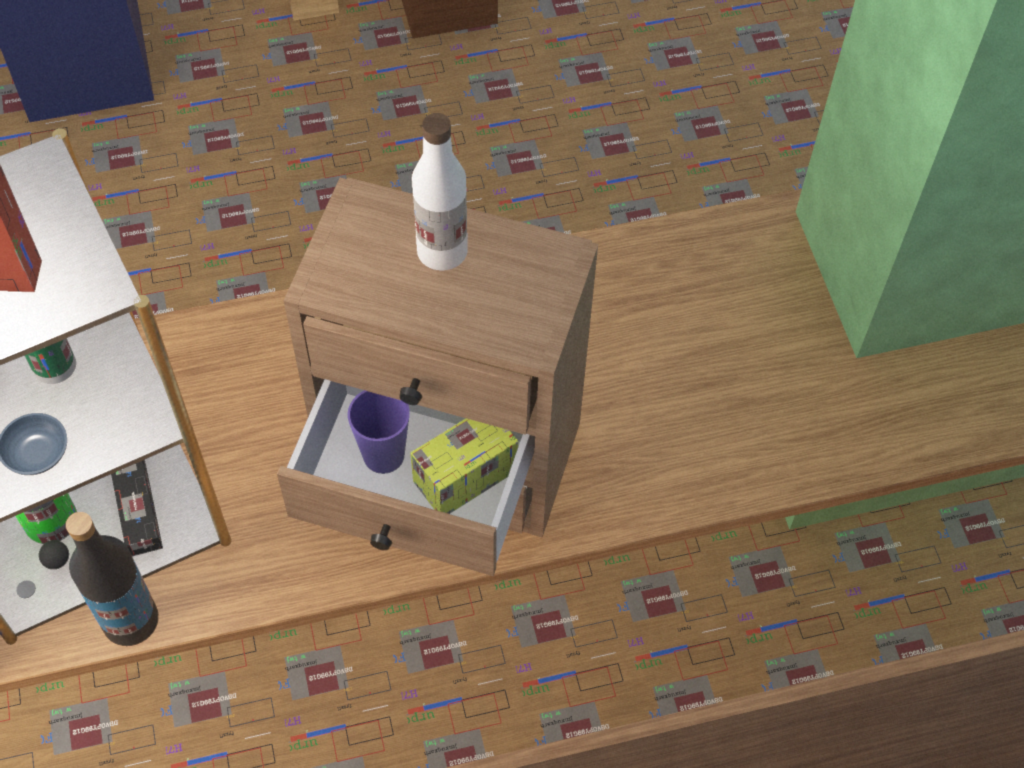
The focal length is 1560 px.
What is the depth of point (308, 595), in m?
2.11
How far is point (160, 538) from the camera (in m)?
2.12
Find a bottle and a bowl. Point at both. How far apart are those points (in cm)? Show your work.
Bottle: at (440, 198), depth ≈ 172.1 cm
Bowl: at (32, 444), depth ≈ 186.9 cm
Difference across the image ≈ 56.8 cm
Depth difference = 186.9 − 172.1 = 14.8 cm
Distance = √(difference across the image² + depth difference²) = √(56.8² + 14.8²) = 58.7 cm
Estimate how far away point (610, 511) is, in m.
2.18
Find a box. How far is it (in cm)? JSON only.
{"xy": [136, 509], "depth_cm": 211.8}
